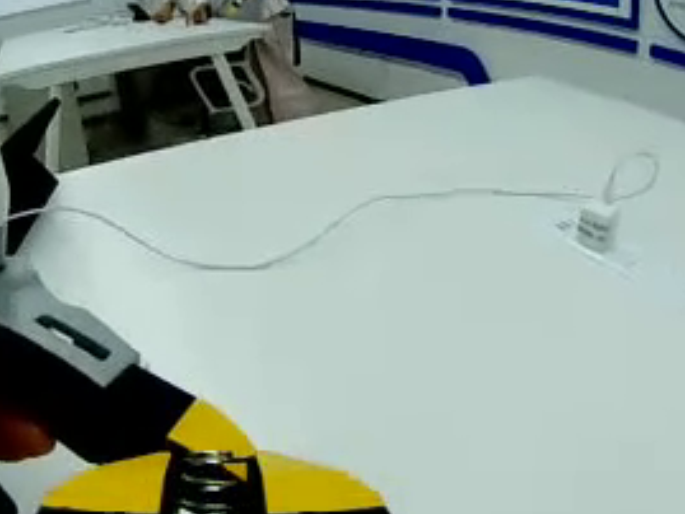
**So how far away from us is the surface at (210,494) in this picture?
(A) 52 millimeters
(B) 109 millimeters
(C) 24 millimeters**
(B) 109 millimeters

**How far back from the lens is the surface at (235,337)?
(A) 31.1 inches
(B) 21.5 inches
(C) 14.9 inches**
(C) 14.9 inches

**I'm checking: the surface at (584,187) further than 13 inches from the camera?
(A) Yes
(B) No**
(A) Yes

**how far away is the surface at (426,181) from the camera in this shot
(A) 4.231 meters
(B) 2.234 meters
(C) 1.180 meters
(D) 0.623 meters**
(D) 0.623 meters

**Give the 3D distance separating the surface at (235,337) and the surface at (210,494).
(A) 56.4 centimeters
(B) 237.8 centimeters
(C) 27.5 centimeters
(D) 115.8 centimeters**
(C) 27.5 centimeters

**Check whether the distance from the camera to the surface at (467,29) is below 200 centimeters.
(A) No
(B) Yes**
(A) No

